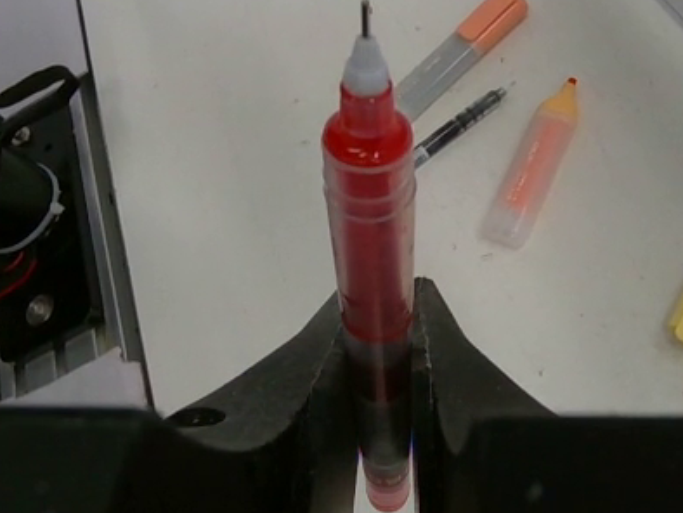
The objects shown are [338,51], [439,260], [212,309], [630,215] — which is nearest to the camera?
[630,215]

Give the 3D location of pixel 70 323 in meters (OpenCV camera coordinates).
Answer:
(-0.164, 0.040, 0.435)

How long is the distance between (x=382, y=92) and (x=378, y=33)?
39.7cm

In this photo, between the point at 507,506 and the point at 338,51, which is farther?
the point at 338,51

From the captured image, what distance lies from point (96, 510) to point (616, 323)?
313mm

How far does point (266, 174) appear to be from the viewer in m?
0.429

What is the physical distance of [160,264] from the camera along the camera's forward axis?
435mm

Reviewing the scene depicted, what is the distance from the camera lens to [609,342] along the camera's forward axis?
1.021 feet

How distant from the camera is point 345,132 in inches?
2.62

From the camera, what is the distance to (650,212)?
12.78 inches

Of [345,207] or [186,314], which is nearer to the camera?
[345,207]

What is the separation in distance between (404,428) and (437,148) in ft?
0.949

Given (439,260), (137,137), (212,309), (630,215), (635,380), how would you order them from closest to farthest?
(635,380) → (630,215) → (439,260) → (212,309) → (137,137)

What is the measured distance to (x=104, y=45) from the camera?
54.0 centimetres

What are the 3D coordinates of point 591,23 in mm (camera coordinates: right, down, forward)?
(147, -137, 378)

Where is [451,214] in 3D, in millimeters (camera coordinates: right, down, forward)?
(61, -23, 369)

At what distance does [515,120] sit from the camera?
1.227 ft

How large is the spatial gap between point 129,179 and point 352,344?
0.405 metres

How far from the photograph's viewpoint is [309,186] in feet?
1.355

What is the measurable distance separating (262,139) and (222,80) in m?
0.066

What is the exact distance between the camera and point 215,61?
1.596ft

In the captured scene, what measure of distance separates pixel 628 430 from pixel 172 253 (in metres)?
0.417

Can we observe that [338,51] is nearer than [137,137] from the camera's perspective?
Yes
